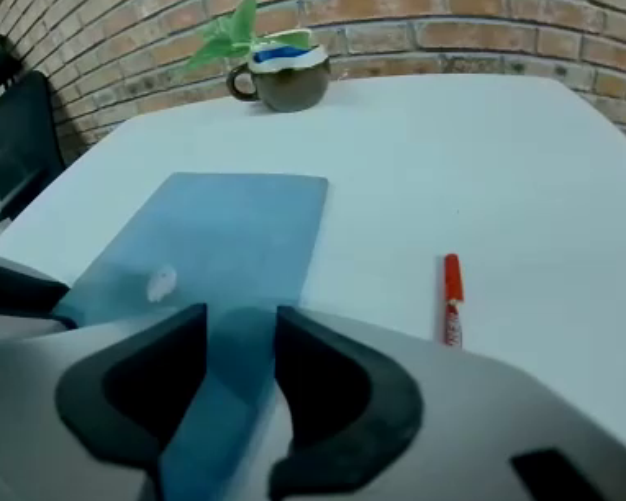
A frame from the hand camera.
estimated depth of the red pen @ [449, 302] - 122 millimetres
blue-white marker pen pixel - Not found
the surface at [222, 382] camera distance - 125 millimetres
the surface at [346, 287] camera depth - 138 millimetres
